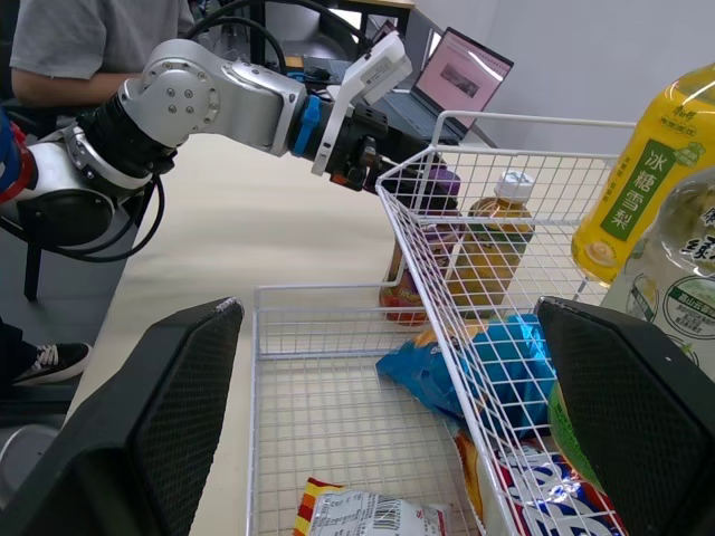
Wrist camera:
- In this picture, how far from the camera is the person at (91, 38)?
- 81.6cm.
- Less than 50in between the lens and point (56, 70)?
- Yes.
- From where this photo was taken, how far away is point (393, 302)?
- 43.9cm.
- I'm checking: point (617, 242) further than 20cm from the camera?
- Yes.
